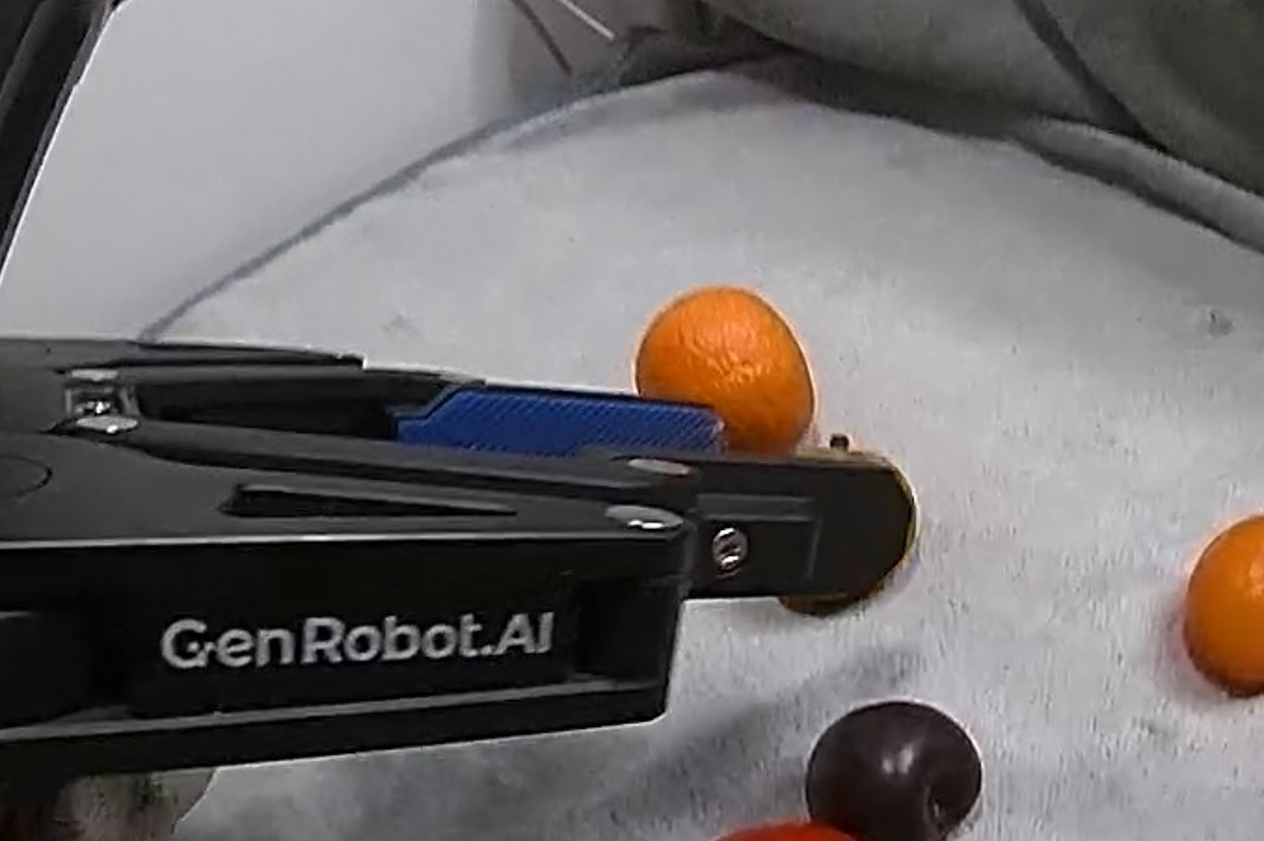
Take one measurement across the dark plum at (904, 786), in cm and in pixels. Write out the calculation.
Actual size ≈ 2.4 cm
Edges: (825, 730), (960, 826)
Size in the image = √((960 - 825)² + (826 - 730)²) = 166 px
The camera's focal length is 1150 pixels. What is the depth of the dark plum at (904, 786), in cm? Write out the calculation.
Depth = focal length · actual size / size in the image = 1150 · 2.4 / 166 = 16.6 cm
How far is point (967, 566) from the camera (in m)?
0.203
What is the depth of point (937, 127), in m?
0.327
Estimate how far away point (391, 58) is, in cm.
34.3
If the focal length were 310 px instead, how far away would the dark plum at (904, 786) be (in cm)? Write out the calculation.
Depth = focal length · actual size / size in the image = 310 · 2.4 / 166 = 4.5 cm
